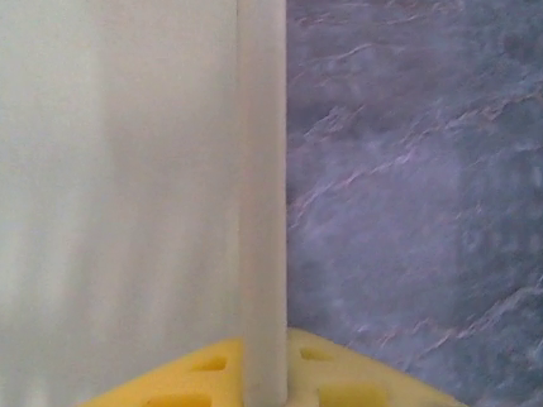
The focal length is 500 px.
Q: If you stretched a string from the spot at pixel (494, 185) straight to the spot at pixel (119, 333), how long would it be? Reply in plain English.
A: Straight-line distance, the spot at pixel (494, 185) to the spot at pixel (119, 333): 14.7 cm.
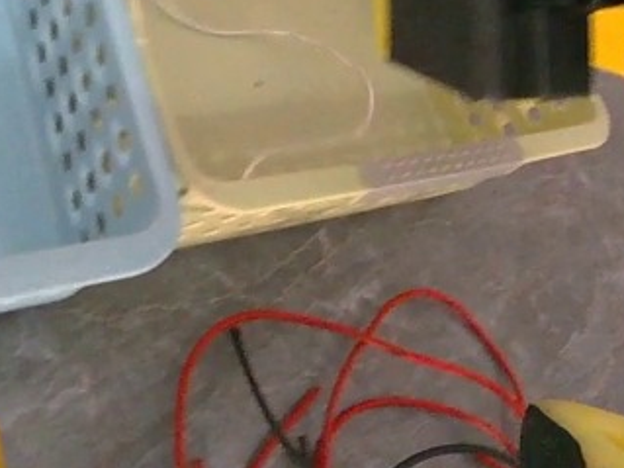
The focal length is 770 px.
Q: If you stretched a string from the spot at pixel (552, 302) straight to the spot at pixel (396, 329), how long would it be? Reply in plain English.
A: Straight-line distance, the spot at pixel (552, 302) to the spot at pixel (396, 329): 10.3 cm.
